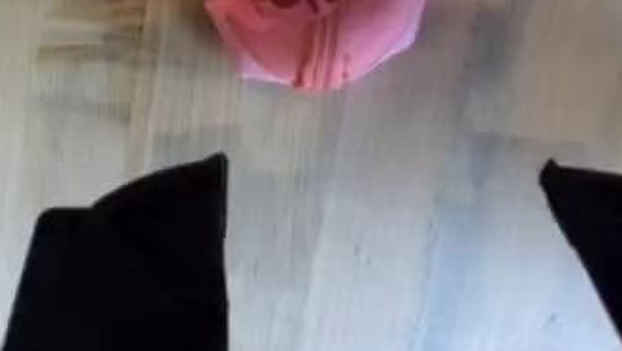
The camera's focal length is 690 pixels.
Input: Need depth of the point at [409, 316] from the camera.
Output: About 31.2 cm
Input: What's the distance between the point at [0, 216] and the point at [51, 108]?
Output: About 5.6 cm
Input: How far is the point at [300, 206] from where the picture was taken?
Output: About 30.5 cm
